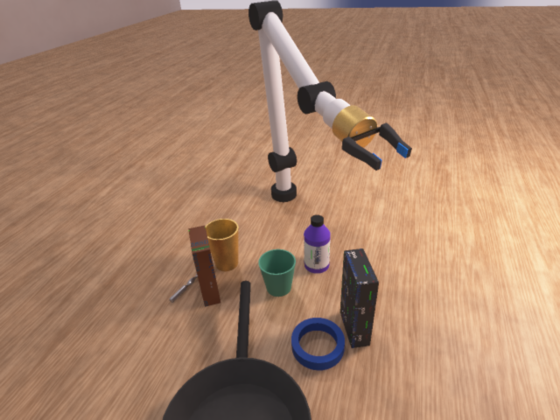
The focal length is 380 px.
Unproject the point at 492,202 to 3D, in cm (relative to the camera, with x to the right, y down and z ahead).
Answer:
(62.9, -2.2, 112.8)

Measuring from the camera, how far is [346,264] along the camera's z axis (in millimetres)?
715

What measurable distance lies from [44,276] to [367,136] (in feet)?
2.809

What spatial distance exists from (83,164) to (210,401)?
44.90 inches

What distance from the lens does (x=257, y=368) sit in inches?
27.10

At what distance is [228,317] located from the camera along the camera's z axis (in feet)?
2.713

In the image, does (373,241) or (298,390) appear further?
(373,241)

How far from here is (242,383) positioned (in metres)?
0.695

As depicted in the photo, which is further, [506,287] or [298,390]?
[506,287]

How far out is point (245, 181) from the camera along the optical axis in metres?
1.299

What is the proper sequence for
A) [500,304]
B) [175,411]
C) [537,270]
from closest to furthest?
1. [175,411]
2. [500,304]
3. [537,270]

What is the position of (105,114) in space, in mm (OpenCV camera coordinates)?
(-877, -481, 1912)

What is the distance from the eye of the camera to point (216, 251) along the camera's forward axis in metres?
0.898

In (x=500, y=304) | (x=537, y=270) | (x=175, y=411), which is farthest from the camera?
(x=537, y=270)

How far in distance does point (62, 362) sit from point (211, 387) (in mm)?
317

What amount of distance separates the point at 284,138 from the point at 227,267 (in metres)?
0.405

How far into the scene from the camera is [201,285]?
81.6cm

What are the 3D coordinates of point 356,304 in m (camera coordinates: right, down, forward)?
(0.136, 0.169, 0.676)

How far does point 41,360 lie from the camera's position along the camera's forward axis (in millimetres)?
762

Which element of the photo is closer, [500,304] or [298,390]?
[298,390]

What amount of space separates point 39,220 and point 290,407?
3.169ft

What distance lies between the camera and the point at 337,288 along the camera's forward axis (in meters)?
0.880

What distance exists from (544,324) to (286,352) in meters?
0.528
